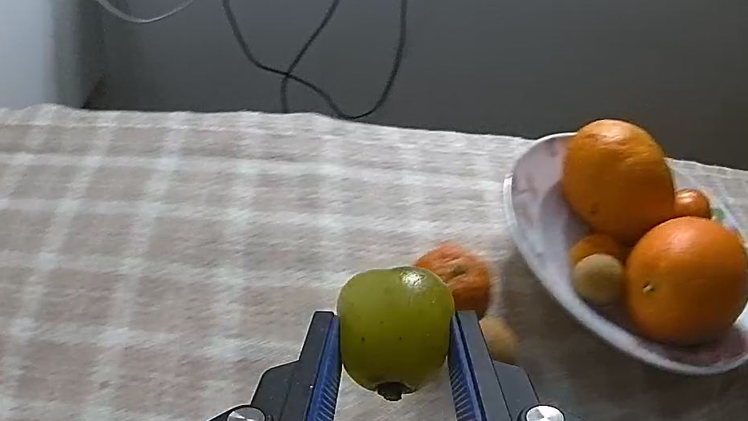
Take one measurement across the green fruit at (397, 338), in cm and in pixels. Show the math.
Actual size: about 3.2 cm
Edges: (393, 269), (401, 394)
Apparent size = sqrt((401 - 393)^2 + (394 - 269)^2) = 125 px
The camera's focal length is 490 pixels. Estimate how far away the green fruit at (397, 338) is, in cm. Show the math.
Distance = focal length * actual size / apparent size = 490 * 3.2 / 125 = 12.5 cm
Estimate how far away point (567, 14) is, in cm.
58.1
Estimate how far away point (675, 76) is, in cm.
67.0
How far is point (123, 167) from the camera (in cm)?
25.2
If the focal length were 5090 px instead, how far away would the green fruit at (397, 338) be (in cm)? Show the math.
Distance = focal length * actual size / apparent size = 5090 * 3.2 / 125 = 130.3 cm
